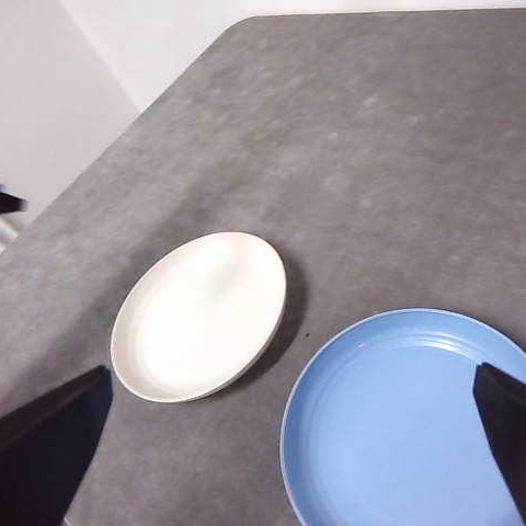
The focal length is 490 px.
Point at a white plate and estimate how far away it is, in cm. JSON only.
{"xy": [203, 316], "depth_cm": 52.2}
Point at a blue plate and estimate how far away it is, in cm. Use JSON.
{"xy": [415, 422], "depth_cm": 37.5}
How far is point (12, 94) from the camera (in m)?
1.26
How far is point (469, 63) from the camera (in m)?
0.62
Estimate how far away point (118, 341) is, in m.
0.52
